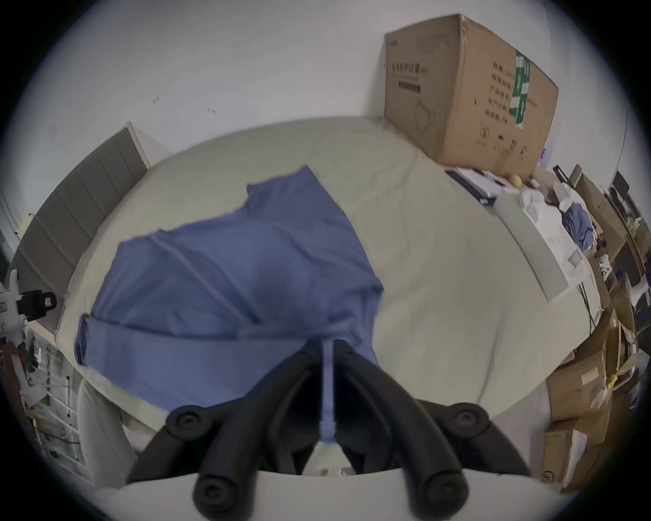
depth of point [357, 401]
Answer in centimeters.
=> 6.1cm
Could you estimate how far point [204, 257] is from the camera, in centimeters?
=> 28.9cm
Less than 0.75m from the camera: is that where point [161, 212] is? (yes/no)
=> Yes
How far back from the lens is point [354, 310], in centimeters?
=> 23.5cm
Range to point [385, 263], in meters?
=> 0.275m
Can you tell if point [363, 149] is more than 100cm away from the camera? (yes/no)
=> No
